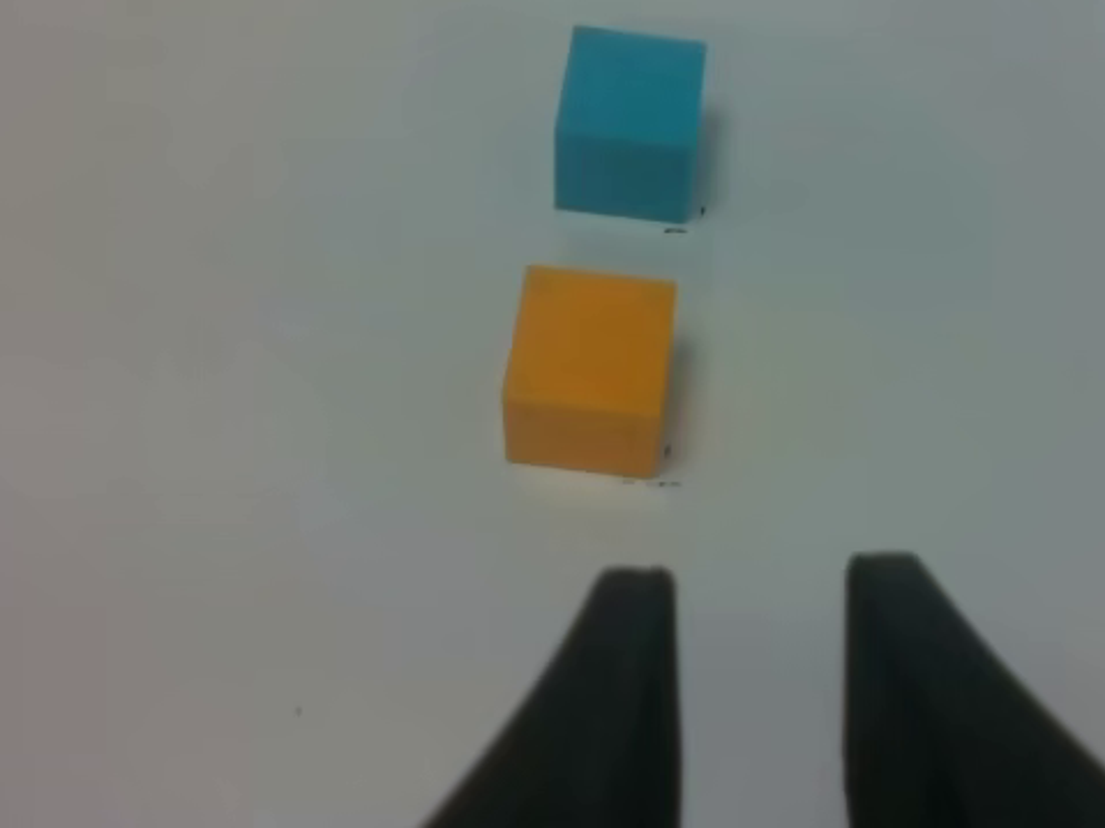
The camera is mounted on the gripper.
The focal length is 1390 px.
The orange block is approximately 3.9 cm in width.
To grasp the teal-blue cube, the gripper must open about 4.0 cm.
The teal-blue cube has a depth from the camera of 39.2 cm.
